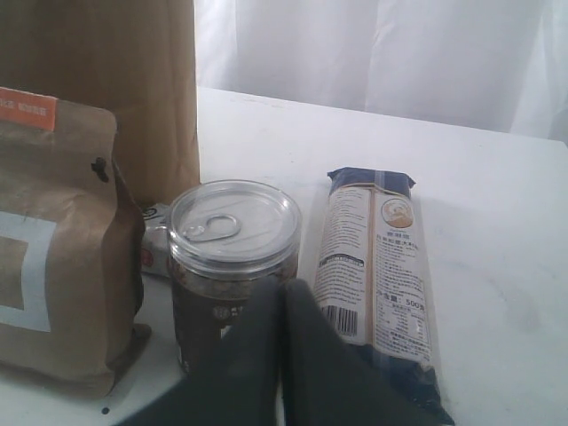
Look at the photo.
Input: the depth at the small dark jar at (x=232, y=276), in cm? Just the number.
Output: 23.7
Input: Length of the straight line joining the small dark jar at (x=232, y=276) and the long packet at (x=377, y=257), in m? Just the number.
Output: 0.178
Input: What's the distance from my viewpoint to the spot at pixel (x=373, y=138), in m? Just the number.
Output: 0.660
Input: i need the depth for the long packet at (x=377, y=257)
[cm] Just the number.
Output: 37.7
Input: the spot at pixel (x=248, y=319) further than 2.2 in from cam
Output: yes
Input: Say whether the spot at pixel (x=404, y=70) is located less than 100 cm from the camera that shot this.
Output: yes
